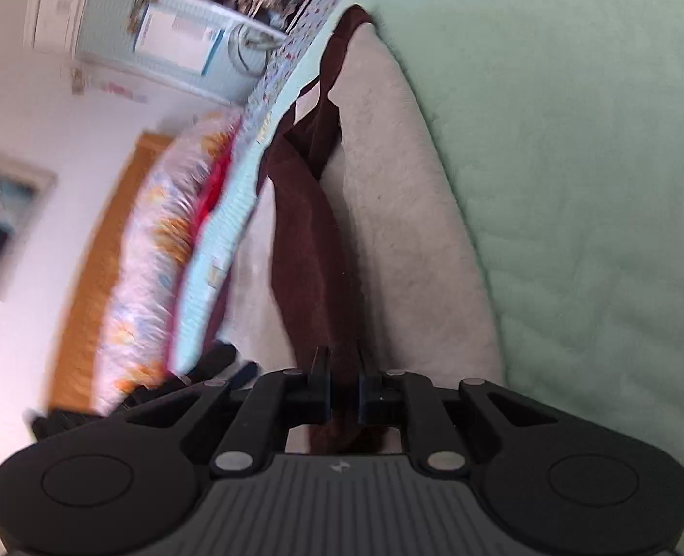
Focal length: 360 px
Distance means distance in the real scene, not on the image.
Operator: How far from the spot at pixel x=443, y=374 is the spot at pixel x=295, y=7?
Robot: Roughly 2.585 metres in a straight line.
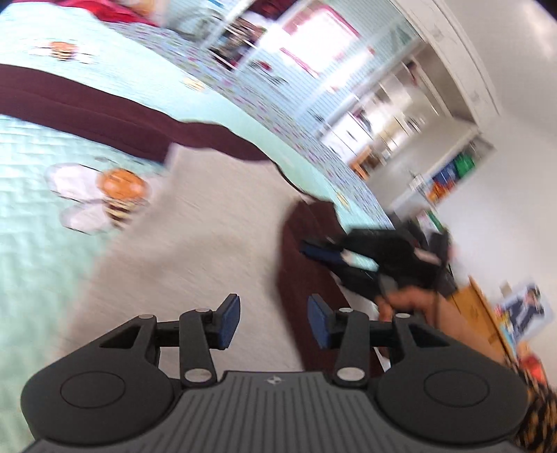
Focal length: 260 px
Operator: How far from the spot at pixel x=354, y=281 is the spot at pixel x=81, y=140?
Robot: Roughly 0.377 metres in a straight line.
